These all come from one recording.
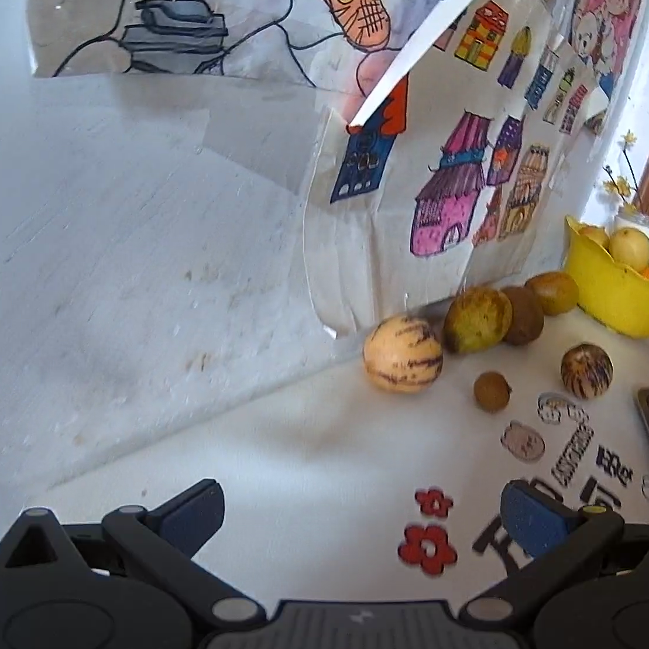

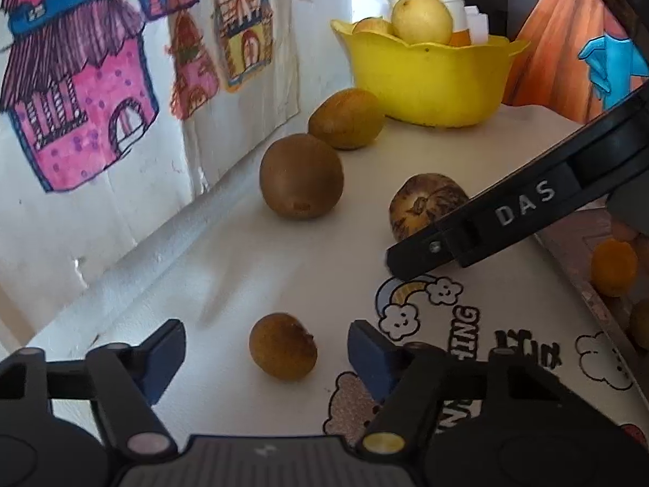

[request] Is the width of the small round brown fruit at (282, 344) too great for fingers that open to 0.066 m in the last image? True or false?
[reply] False.
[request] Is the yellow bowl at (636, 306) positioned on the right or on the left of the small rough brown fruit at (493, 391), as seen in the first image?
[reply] Right.
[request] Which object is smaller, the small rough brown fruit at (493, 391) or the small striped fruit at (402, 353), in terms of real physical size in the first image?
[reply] The small rough brown fruit.
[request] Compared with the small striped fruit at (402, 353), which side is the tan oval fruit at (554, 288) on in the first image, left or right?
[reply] Right.
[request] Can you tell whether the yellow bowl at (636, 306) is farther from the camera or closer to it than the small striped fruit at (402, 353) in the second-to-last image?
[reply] Farther.
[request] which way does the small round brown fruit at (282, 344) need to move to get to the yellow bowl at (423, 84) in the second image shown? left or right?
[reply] Right.
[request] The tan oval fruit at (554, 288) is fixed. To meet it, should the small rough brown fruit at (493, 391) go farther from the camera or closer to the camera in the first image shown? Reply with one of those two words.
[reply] Farther.
